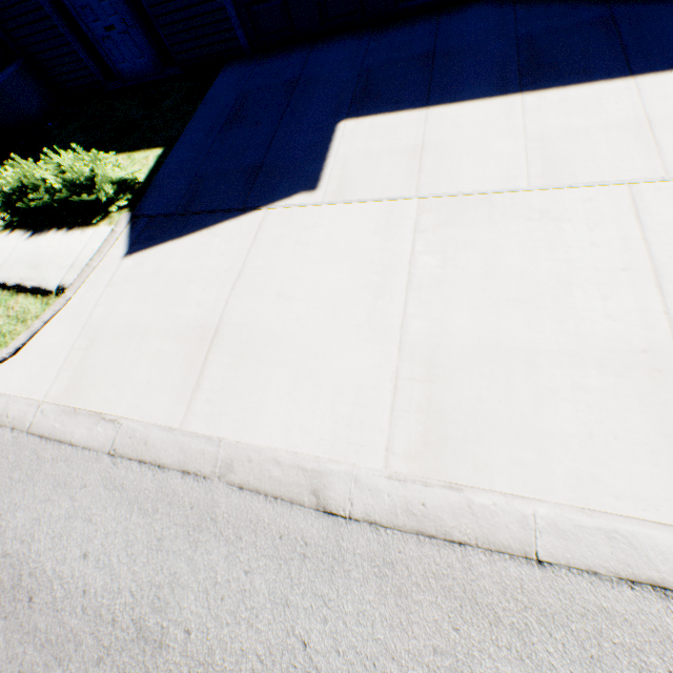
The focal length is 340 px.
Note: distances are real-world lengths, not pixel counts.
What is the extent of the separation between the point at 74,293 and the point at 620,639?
264 inches

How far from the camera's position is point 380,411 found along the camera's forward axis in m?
2.98

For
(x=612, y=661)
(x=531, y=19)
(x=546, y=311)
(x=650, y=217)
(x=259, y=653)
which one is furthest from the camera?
(x=531, y=19)

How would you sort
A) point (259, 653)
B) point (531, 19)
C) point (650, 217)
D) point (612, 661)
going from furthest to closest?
point (531, 19) > point (650, 217) > point (259, 653) > point (612, 661)

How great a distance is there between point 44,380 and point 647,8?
9681mm

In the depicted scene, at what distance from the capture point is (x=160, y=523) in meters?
3.05

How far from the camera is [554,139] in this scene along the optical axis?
406cm

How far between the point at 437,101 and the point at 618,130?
7.75ft

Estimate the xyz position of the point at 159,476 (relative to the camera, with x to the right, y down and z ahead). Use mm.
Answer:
(-1719, 1362, 3264)

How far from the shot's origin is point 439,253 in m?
3.65

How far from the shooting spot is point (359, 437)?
2.93 m

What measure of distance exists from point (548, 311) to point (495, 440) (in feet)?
4.18

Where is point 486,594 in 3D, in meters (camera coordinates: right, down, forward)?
(1.01, 1.74, 2.26)

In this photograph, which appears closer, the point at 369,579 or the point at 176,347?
the point at 369,579

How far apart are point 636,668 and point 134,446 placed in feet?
13.8

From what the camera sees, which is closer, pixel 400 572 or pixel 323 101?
pixel 400 572

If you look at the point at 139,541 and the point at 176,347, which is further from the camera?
the point at 176,347

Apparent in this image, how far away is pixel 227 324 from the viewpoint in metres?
3.90

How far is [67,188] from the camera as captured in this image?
218 inches

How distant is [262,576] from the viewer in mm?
2645

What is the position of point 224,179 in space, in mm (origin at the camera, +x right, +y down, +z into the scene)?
(-1821, -2557, 5473)

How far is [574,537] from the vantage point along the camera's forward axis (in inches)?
89.8

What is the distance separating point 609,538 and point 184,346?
4.15m
